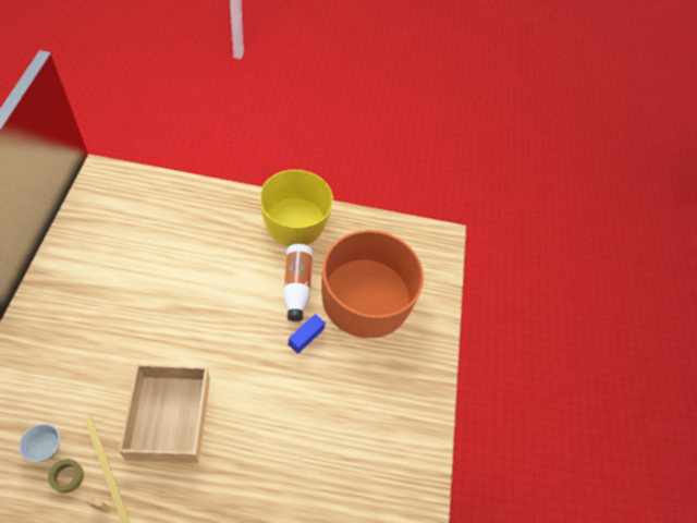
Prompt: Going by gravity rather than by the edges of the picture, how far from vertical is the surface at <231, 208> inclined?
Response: 90°

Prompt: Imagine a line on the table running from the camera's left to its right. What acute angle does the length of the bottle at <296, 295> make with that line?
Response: 89°

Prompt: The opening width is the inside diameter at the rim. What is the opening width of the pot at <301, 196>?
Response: 6 inches

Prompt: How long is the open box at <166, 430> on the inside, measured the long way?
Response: 5 inches

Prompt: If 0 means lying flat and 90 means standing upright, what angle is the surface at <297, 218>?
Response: 0°

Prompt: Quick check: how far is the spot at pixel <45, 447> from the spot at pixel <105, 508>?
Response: 6 inches

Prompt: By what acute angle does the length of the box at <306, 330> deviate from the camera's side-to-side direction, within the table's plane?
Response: 48°

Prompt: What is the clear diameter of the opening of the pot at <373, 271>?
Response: 7 inches

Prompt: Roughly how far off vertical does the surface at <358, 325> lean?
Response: 3°

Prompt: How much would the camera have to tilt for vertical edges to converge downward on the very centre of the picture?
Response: 33°

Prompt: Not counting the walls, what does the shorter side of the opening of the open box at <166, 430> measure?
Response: 4 inches

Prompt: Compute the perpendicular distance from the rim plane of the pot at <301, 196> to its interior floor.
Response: 3 inches

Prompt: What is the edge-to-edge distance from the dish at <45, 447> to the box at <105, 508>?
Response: 4 inches

